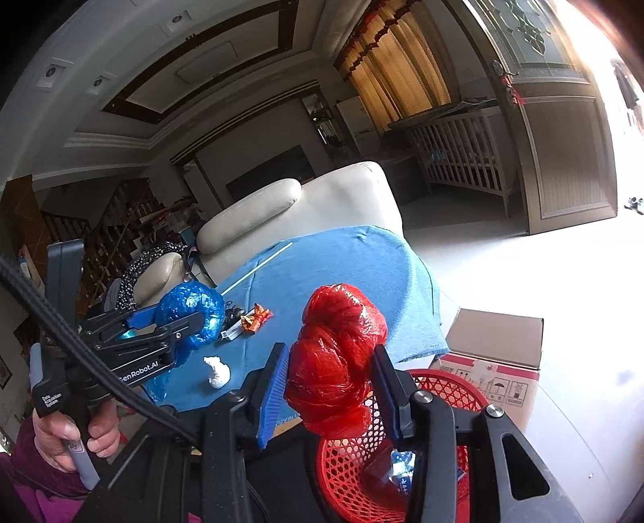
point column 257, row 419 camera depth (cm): 7.0
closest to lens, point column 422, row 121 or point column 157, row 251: point column 157, row 251
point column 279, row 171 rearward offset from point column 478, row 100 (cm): 311.1
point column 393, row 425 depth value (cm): 7.0
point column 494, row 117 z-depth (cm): 110.8
